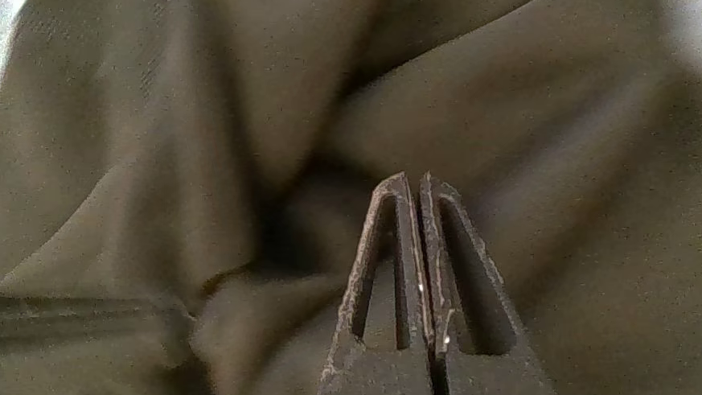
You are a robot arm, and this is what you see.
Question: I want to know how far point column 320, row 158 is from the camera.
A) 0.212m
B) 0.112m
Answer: A) 0.212m

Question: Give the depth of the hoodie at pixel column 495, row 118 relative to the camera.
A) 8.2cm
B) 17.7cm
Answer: B) 17.7cm

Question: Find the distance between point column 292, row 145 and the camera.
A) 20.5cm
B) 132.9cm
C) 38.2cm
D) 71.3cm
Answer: A) 20.5cm

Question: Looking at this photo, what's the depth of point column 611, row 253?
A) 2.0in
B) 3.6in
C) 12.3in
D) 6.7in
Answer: D) 6.7in

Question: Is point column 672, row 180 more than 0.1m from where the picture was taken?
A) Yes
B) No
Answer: A) Yes

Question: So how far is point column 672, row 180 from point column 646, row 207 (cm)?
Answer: 1.4cm

